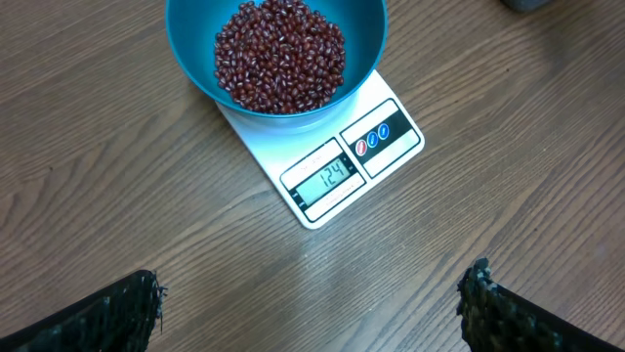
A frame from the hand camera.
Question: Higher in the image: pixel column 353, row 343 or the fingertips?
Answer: The fingertips.

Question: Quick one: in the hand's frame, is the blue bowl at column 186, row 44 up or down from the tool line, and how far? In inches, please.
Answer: Up 2.2in.

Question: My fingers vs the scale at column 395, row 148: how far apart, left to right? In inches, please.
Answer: Right 3.2in.

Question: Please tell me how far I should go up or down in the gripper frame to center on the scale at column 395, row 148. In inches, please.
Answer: Down 1.6in.

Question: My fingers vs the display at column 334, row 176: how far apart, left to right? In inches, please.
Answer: Right 0.8in.

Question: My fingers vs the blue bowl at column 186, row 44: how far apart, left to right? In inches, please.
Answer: Left 3.9in.

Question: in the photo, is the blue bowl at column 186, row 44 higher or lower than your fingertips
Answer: Higher.

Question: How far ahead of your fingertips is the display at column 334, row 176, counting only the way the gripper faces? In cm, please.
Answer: 20.4cm.

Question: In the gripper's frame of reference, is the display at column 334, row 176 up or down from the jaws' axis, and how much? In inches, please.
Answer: Down 2.4in.

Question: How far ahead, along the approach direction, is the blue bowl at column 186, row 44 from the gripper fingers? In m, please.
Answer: 0.195m.

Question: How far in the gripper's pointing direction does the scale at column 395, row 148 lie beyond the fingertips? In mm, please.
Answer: 226mm.

